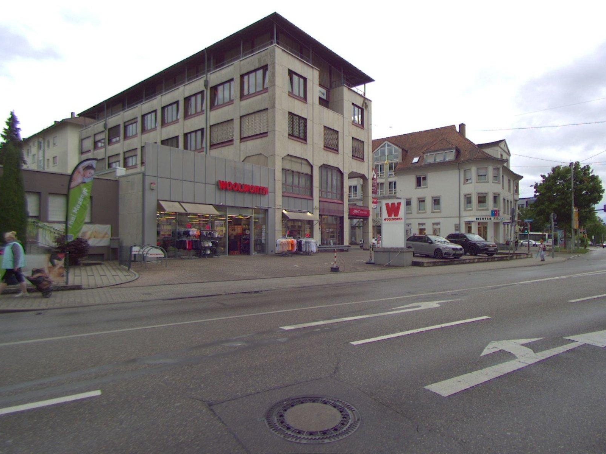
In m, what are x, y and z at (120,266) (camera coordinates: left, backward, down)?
(7.65, -15.97, 1.62)

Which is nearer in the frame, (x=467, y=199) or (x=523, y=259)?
(x=523, y=259)

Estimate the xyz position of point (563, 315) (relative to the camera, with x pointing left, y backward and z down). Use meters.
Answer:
(-4.69, -6.54, 1.54)

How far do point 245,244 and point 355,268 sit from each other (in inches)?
384

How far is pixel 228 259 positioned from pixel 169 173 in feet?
17.6

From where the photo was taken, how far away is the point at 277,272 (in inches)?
609

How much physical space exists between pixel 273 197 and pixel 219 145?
7.25m

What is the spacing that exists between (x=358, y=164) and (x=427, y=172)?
21.7 m

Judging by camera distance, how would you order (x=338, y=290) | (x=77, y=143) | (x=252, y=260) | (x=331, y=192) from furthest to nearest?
1. (x=77, y=143)
2. (x=331, y=192)
3. (x=252, y=260)
4. (x=338, y=290)

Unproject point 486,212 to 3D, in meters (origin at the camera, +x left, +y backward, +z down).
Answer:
(-23.47, -46.80, -1.85)

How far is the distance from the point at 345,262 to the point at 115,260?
11275mm

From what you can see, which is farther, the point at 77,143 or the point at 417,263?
the point at 77,143

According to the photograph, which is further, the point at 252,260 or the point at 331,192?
the point at 331,192

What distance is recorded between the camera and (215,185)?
21979 millimetres

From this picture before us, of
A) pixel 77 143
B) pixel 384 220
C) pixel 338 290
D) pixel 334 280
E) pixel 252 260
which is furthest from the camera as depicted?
pixel 77 143

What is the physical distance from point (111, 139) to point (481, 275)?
4052cm

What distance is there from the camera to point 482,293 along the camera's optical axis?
9.36 m

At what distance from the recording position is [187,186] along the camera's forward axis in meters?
20.6

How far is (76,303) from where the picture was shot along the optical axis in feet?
30.2

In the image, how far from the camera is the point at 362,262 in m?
20.1

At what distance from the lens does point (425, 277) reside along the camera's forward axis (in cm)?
1355

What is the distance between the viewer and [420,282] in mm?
11860

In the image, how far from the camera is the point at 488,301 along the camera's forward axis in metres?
7.94
